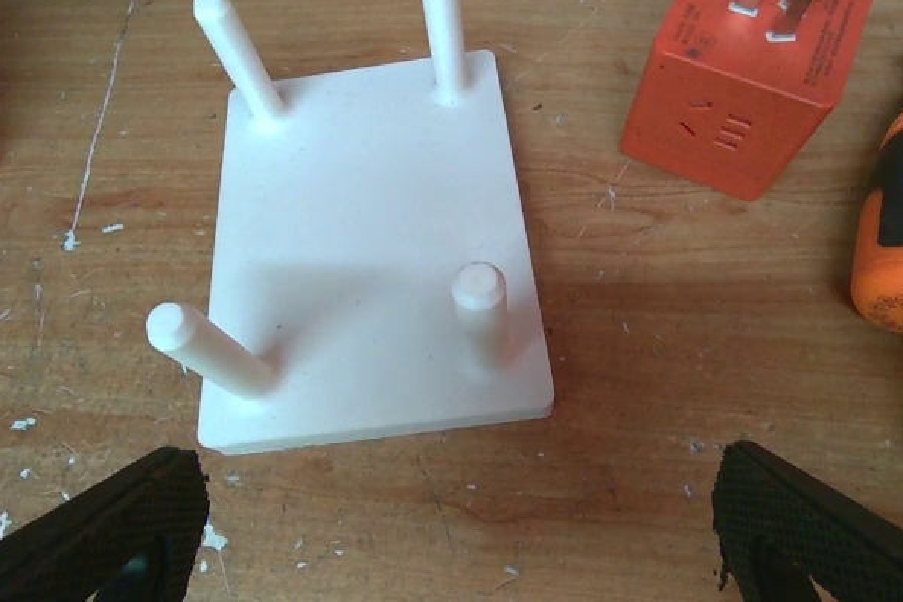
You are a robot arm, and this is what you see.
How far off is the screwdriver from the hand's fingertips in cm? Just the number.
16.8

